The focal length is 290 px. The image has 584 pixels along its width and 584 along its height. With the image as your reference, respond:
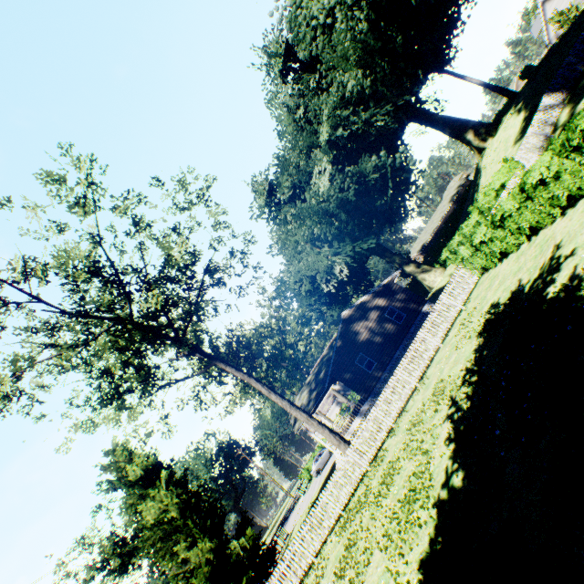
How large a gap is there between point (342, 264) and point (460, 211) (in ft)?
113

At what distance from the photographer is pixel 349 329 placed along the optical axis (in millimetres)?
26391

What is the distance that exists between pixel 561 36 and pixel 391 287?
32.7 meters

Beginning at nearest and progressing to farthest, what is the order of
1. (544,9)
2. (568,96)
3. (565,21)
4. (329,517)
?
(329,517) < (568,96) < (565,21) < (544,9)

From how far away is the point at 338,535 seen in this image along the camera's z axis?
1295 centimetres

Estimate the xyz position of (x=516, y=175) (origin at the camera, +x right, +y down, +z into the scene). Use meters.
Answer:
(13.70, -7.08, 17.78)

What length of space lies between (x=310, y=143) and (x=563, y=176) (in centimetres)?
2641

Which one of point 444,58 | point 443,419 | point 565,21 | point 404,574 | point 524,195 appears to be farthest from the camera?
point 565,21

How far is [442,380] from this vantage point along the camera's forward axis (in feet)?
39.5

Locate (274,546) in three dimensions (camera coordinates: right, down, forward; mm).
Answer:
(-1299, 18549, 21312)

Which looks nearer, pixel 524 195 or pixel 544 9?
pixel 524 195

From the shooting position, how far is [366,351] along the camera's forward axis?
25.6 m

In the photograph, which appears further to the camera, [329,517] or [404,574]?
[329,517]

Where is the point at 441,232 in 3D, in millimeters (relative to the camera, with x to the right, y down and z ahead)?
(26952, -10797, 52750)

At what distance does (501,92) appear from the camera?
33.6 m

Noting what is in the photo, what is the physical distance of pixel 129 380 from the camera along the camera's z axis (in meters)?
21.3

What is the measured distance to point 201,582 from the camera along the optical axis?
711 inches

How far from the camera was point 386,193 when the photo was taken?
3022 centimetres

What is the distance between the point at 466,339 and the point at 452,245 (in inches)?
793

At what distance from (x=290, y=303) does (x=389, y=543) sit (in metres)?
30.5

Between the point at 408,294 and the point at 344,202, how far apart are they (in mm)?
10404

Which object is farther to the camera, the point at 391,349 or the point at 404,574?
the point at 391,349

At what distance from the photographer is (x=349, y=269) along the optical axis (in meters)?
36.2
